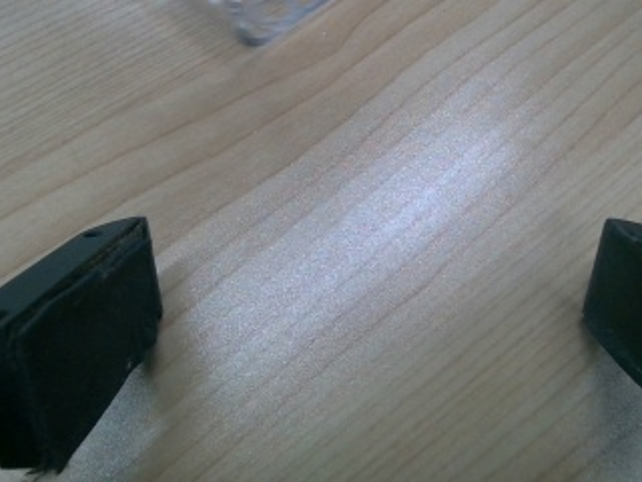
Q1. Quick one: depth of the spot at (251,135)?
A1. I'd estimate 11.6 cm.

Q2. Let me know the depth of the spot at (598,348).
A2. 9.3 cm.

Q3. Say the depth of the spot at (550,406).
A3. 8.8 cm from the camera.

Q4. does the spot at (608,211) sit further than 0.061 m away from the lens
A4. yes

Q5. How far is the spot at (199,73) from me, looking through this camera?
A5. 12.5 cm from the camera.

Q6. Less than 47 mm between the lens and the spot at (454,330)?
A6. no

